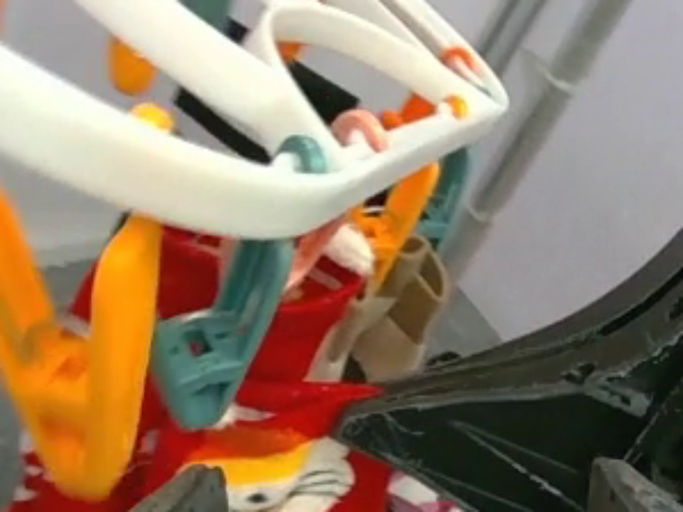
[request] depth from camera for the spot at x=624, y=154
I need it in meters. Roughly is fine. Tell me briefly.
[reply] Estimated at 0.85m.
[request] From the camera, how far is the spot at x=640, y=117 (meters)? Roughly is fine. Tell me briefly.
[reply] About 0.84m.
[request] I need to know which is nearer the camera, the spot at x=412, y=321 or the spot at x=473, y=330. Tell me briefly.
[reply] That's the spot at x=412, y=321.
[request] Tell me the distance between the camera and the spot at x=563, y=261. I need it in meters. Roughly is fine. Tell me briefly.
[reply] Close to 0.92m.
